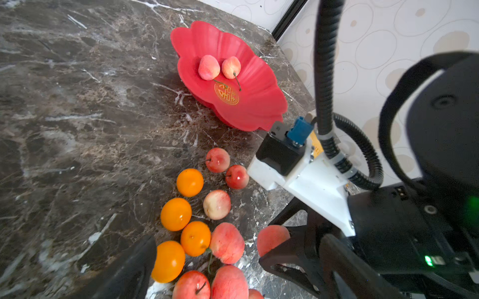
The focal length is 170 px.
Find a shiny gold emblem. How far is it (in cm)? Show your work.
Position in the image: (228, 96)
Edges: (214, 85), (237, 102)
Size in pixels = sqrt((237 - 214)**2 + (102 - 85)**2) = 29 px
True size ~ 6.0 cm
Depth = focal length * true size / size in pixels = 170 * 6.0 / 29 = 35.2 cm
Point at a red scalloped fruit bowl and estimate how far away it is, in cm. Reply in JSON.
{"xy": [248, 109], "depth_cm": 37.1}
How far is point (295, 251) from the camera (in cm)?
13.9
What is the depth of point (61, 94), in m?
0.195
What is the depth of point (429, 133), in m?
0.069
